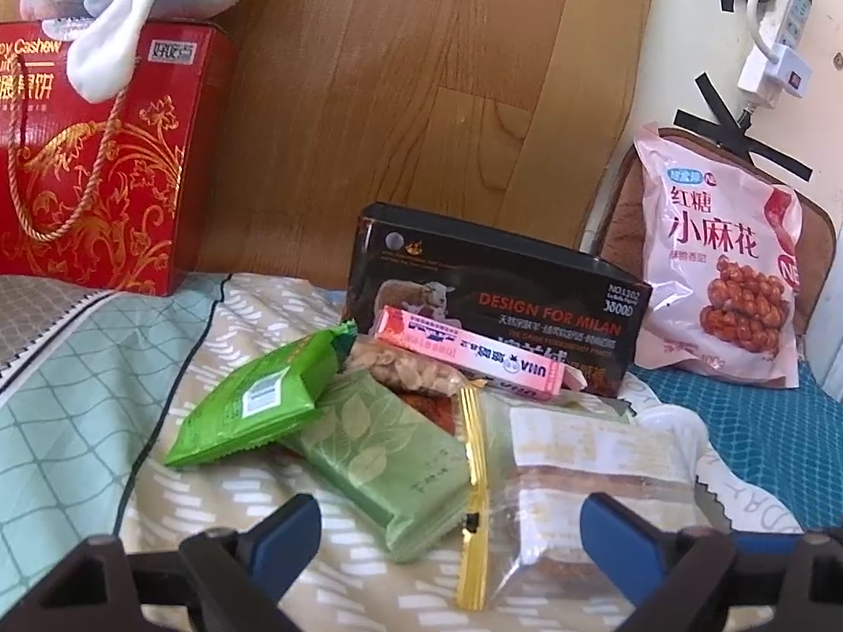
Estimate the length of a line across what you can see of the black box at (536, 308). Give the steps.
True span ≈ 19.3 cm
Opposite edges: (352, 260), (637, 335)
Span in pixels = √((637 - 352)² + (335 - 260)²) = 295 px
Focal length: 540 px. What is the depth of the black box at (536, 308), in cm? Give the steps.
Distance from the camera = focal length · true span / span in pixels = 540 · 19.3 / 295 = 35.3 cm
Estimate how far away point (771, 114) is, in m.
0.49
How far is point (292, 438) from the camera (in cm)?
19.6
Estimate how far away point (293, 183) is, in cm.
42.8
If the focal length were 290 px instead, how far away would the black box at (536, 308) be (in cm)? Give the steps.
Distance from the camera = focal length · true span / span in pixels = 290 · 19.3 / 295 = 19.0 cm
